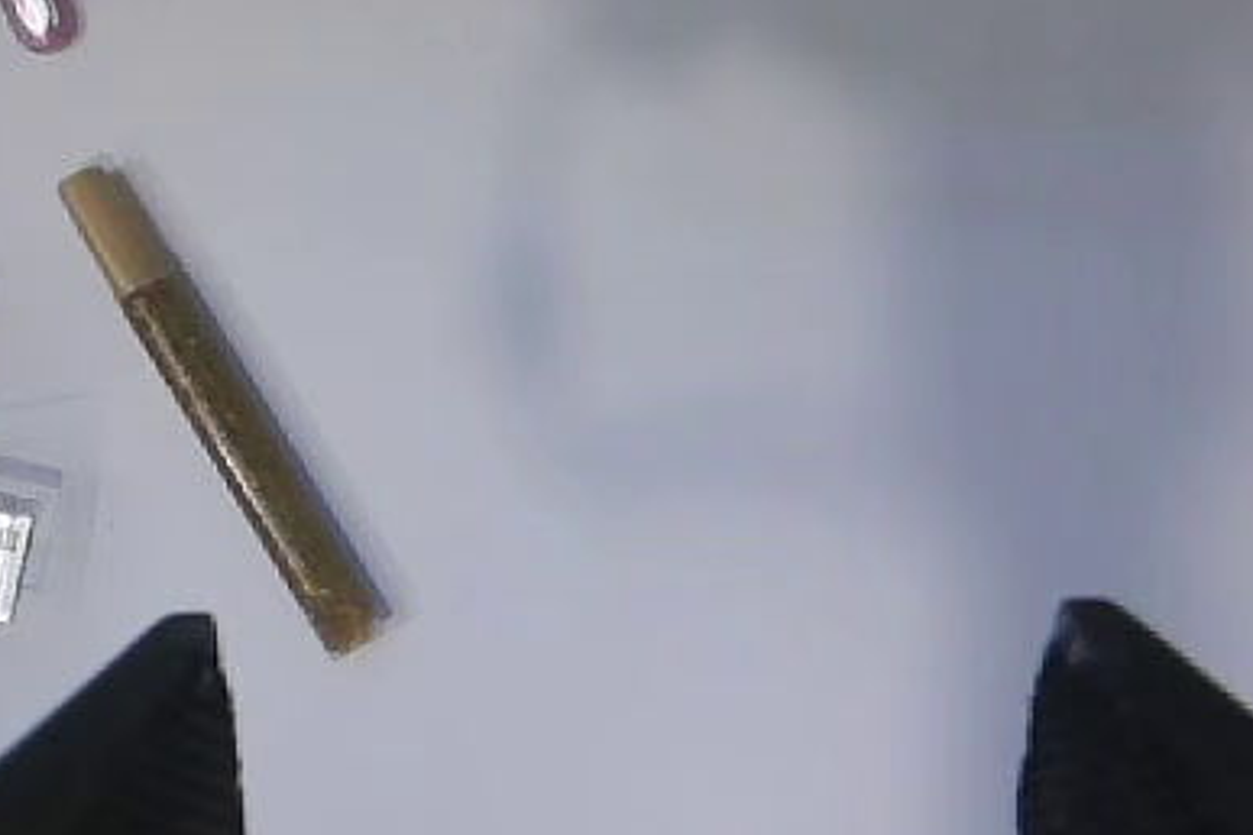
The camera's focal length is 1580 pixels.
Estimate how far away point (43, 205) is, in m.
0.39
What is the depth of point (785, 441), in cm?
36.6
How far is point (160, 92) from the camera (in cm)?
38.6
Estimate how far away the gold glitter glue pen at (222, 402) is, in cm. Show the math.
Physical size: about 12.9 cm
Opposite edges: (84, 172), (364, 638)
Apparent size = sqrt((364 - 84)^2 + (638 - 172)^2) = 544 px
Depth = focal length * physical size / apparent size = 1580 * 12.9 / 544 = 37.5 cm
